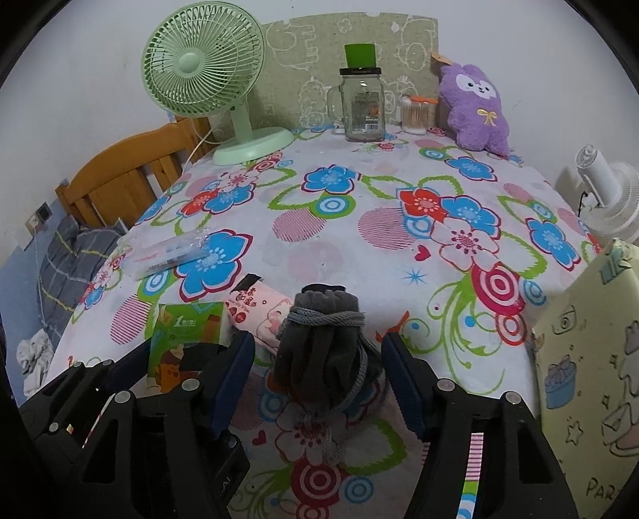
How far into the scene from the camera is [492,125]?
0.988ft

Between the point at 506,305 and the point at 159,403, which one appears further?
the point at 506,305

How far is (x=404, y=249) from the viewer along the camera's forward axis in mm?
199

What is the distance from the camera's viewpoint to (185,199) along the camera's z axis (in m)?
0.34

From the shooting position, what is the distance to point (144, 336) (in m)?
0.17

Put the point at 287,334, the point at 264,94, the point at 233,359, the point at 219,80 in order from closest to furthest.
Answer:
the point at 233,359 < the point at 287,334 < the point at 219,80 < the point at 264,94

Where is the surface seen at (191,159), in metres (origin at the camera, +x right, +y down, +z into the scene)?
(-0.334, -0.305, 0.540)

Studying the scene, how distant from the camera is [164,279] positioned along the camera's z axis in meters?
0.22

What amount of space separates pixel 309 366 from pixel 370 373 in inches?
1.23

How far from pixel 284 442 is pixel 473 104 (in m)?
0.54

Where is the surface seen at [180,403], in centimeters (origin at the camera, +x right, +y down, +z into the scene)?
(-4.5, 4.2, 6.4)

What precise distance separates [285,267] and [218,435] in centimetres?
15.1

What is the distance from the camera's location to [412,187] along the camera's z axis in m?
0.27

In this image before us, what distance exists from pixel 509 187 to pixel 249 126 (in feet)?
1.53

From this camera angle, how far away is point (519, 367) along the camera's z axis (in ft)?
0.37

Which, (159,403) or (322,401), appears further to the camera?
(322,401)

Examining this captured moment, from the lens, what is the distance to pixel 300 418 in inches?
4.81

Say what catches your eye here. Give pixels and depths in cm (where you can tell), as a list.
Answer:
- white fan (611, 196)
- yellow bag (591, 359)
- green fan (208, 80): 25.5 cm
- grey drawstring pouch (328, 347): 11.5 cm
- glass jar mug (362, 104)
- cotton swab box (415, 116): 38.4 cm
